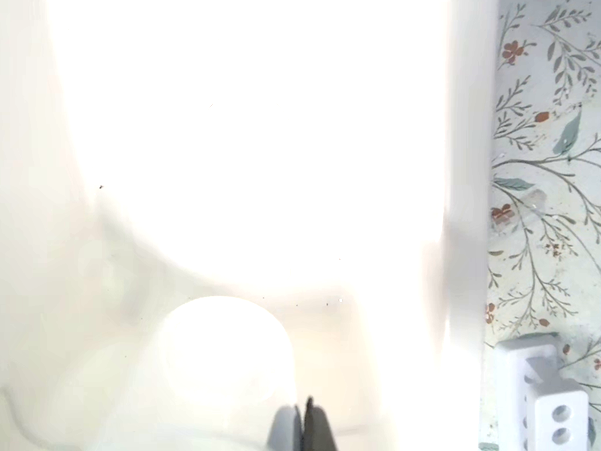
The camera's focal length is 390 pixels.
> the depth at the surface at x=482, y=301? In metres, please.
Approx. 0.116 m
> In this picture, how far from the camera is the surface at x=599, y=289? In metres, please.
Approx. 0.301 m
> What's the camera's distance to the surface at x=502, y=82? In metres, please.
Approx. 0.259 m
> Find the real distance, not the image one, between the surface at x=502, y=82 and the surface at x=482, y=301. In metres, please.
Approx. 0.201 m
